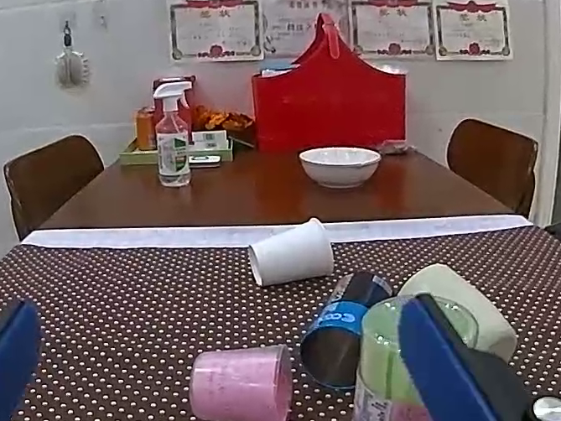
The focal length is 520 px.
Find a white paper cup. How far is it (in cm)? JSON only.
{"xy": [294, 254], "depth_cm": 59.8}
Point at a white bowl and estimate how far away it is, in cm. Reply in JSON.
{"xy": [336, 167], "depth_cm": 99.2}
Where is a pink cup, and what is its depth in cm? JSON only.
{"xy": [234, 387], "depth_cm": 35.4}
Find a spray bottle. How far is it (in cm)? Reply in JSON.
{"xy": [173, 137], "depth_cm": 108.1}
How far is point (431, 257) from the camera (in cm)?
65.7
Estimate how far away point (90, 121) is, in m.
1.61
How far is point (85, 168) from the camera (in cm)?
131.1
